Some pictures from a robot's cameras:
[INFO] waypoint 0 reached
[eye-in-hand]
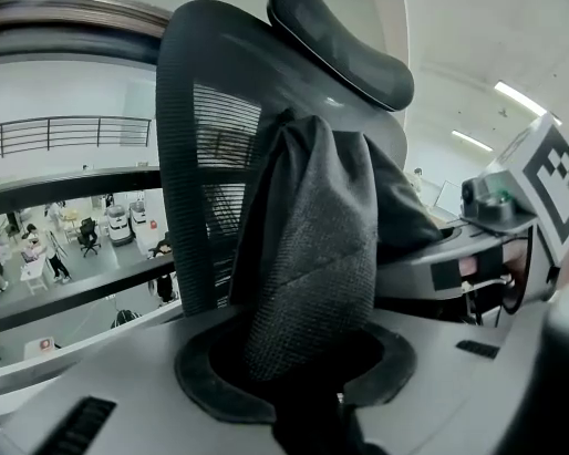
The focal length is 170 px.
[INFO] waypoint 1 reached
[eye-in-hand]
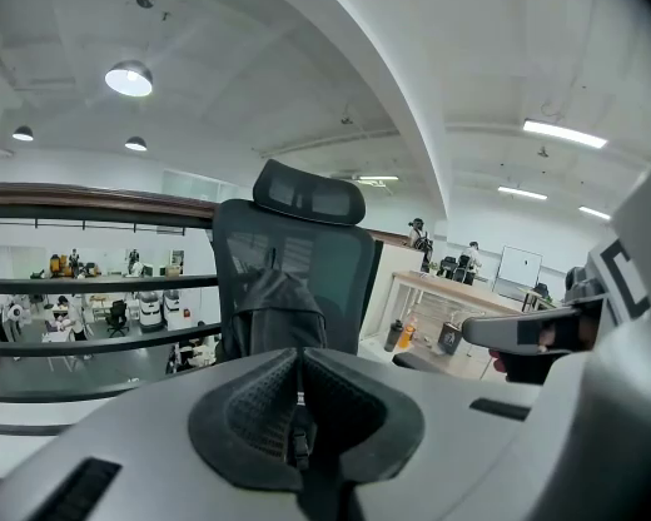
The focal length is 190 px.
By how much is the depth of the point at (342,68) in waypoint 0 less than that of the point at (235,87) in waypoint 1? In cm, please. 223.0 cm
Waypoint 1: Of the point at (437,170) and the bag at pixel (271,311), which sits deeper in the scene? the point at (437,170)
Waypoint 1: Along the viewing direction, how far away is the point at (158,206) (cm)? about 32.5 cm
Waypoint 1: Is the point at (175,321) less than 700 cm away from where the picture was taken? yes
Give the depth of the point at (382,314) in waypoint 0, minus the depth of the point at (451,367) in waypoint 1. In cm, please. -152.7 cm
